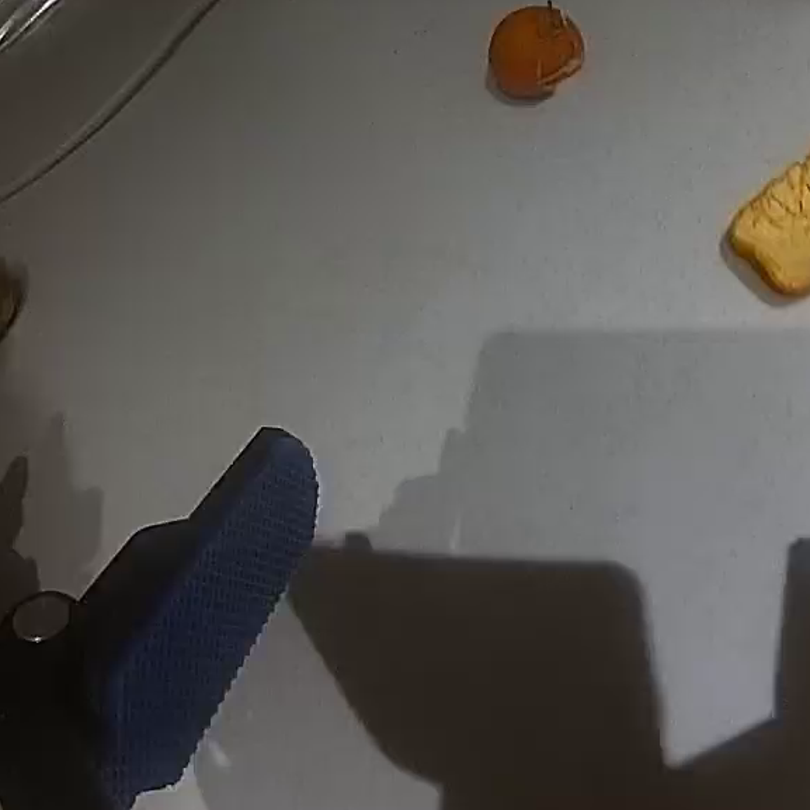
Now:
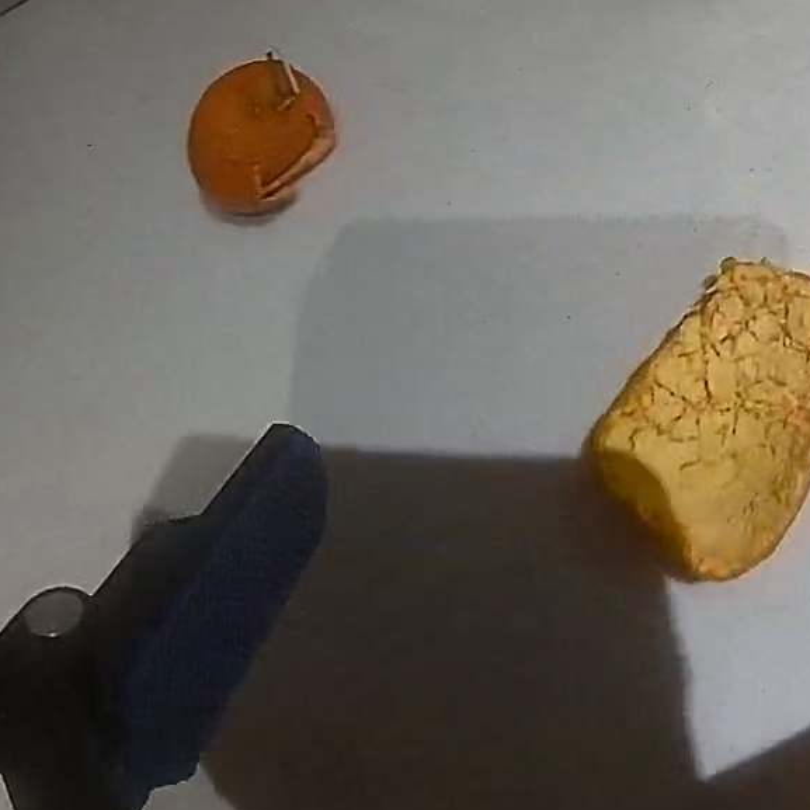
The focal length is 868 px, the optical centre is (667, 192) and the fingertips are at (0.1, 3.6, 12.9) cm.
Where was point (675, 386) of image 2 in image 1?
[783, 201]
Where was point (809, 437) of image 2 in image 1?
out of view
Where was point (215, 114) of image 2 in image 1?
[513, 31]
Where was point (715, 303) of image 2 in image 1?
out of view
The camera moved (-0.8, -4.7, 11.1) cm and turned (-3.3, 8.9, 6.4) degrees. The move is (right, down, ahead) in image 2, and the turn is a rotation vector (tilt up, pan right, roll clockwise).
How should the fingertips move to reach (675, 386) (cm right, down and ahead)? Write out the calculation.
In image 1: (783, 201)
Lens distortion: small
With the camera's turn undone = (783, 201) rotated by (3.3, -8.9, -6.4) degrees = (645, 146)
Shift in y = 146 − 386 = -240 px
Pixels from centre = 146 − 192 = -46 px
Depth = (focal length × move down − pixels from centre × move ahead) / shift = (868 × (-4.7) − (-46) × 11.1) / (-240) = (-4079.6 − (-510.6)) / (-240) = -3569 / (-240) = 14.9 cm
Right of the camera = (x − centre x) × depth / focal length = (675 − 667) × 14.9 / 868 = 0.1 cm
Down from the camera = (y − centre y) × depth / focal length = (386 − 192) × 14.9 / 868 = 3.3 cm
Offset = (right, down, depth) − fingertips = (0.1, 3.3, 14.9) − (0.1, 3.6, 12.9) = (0.0, -0.3, 2.0) cm
Between the fingers? no
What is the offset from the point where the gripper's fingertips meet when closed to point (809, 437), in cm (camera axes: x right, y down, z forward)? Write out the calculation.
In image 1: out of view, so can't triangulate
Depth ≈ 13.6 cm
Right of the camera ≈ 2.3 cm
Down from the camera ≈ 4.0 cm
Offset = (right, down, depth) − fingertips = (2.3, 4.0, 13.6) − (0.1, 3.6, 12.9) = (2.2, 0.4, 0.7) cm
Between the fingers? maybe
